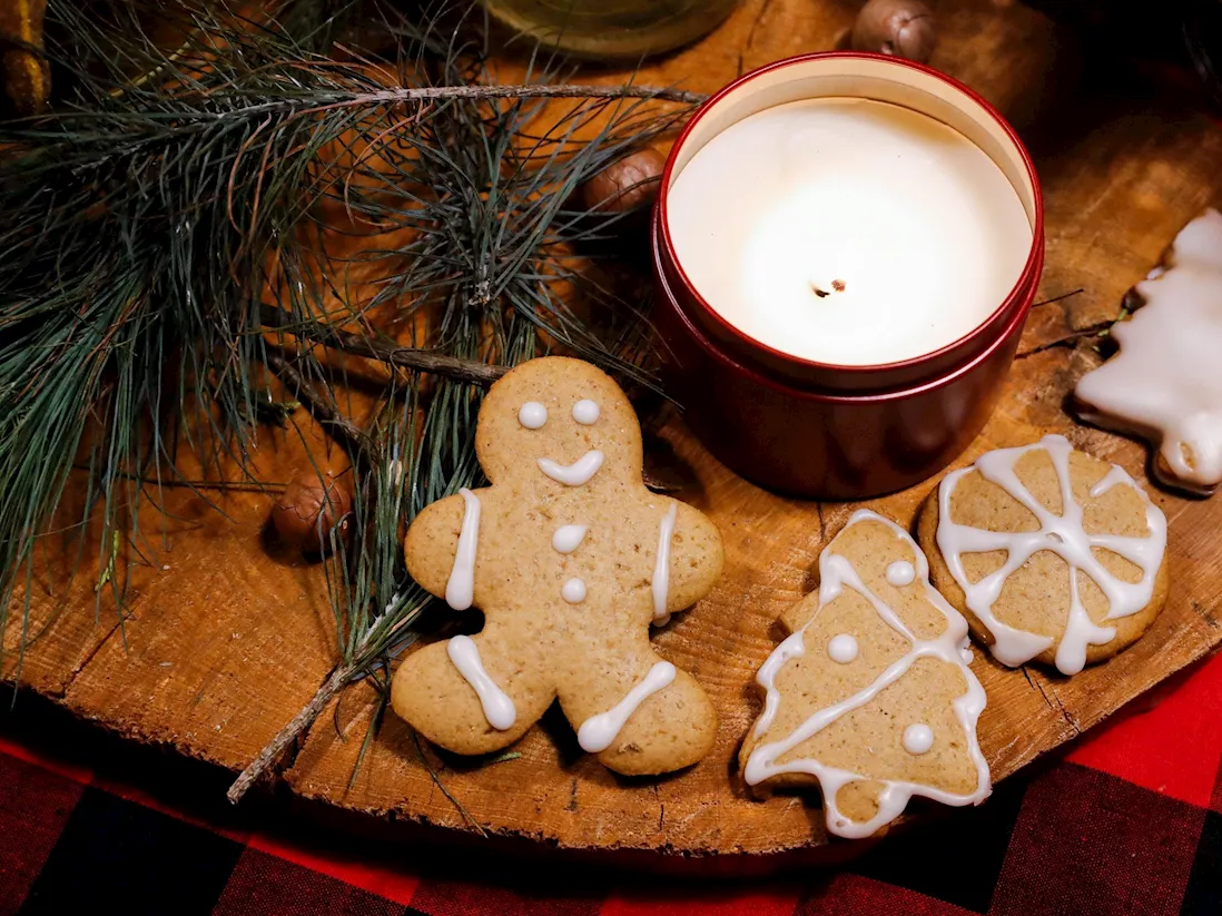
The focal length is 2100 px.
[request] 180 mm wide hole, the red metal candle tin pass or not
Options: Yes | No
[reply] Yes
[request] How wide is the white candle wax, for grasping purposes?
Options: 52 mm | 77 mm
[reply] 77 mm
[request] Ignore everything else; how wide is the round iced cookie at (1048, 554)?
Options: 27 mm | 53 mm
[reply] 53 mm
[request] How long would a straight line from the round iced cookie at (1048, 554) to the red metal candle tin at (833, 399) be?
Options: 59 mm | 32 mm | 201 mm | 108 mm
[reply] 59 mm
